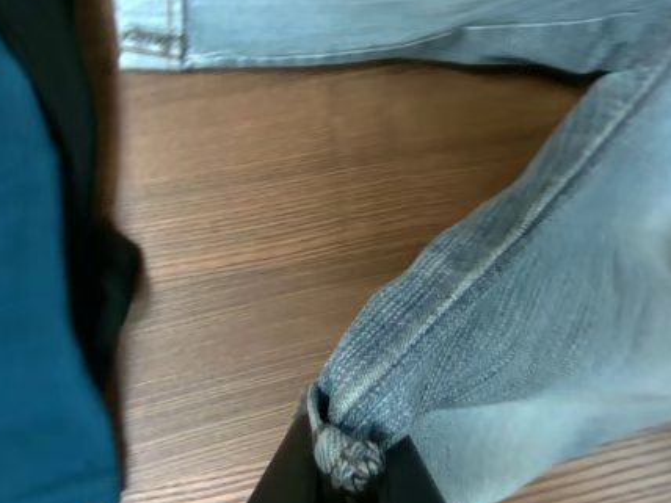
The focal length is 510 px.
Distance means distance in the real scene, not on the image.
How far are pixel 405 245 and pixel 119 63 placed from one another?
0.192 meters

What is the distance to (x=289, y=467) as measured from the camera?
0.071m

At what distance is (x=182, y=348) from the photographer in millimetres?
301

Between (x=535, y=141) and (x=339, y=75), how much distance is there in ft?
0.421

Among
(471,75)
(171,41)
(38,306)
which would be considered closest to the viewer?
(38,306)

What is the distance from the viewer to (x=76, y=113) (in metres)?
0.264

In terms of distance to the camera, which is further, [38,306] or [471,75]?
[471,75]

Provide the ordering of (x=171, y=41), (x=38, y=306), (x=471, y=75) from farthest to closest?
(x=471, y=75) > (x=171, y=41) > (x=38, y=306)

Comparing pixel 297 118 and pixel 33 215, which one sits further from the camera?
pixel 297 118

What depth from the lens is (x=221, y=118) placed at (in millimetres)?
294

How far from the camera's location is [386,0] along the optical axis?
26.9 centimetres

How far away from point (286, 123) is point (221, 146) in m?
0.039

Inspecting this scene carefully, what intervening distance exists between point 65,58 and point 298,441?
0.255 meters

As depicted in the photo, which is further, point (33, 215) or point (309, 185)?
point (309, 185)

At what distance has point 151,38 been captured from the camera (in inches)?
11.15

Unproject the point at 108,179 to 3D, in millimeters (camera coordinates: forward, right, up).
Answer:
(290, -127, 41)

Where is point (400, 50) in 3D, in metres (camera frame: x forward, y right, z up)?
(0.293, 0.038, 0.116)

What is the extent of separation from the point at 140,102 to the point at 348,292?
0.161 meters

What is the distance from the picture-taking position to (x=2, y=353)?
251 mm

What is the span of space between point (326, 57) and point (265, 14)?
0.132ft

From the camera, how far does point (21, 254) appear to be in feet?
0.815

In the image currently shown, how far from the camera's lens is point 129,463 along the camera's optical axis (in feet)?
0.994

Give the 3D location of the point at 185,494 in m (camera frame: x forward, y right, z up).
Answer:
(0.308, -0.091, -0.147)
